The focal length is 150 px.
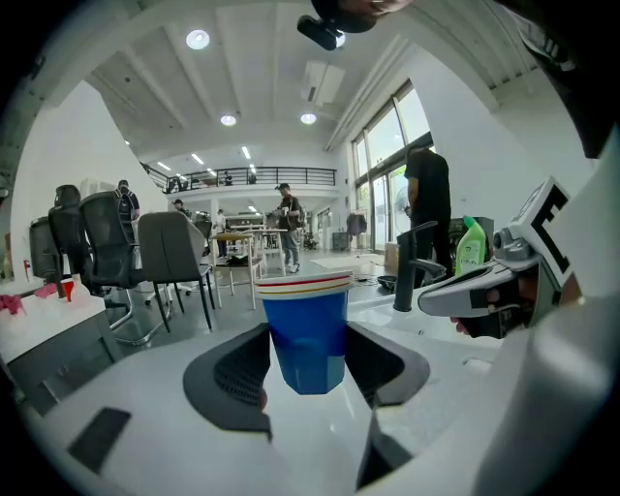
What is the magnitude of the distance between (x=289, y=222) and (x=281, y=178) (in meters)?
4.09

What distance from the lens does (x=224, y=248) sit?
167.69 inches

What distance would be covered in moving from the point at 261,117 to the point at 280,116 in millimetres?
768

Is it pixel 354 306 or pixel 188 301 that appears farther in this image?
pixel 188 301

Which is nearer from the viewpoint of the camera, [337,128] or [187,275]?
[187,275]

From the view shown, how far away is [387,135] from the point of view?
10.277ft

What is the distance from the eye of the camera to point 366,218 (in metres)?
4.57

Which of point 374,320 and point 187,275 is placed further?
point 187,275

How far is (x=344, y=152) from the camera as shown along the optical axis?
4.99 meters

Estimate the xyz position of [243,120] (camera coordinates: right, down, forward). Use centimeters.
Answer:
(-259.0, -504.7, 434.4)

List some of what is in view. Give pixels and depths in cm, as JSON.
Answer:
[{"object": "cup", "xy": [308, 333], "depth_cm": 9.3}]

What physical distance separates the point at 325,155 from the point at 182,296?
6819 millimetres

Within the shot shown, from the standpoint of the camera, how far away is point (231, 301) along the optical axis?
1332 millimetres

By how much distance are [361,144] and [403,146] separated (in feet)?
7.30

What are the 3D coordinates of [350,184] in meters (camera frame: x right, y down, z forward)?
(1.473, -2.355, 4.974)

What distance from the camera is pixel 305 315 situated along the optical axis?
0.09 meters

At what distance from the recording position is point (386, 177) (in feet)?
11.49

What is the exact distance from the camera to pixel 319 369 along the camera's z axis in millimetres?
95
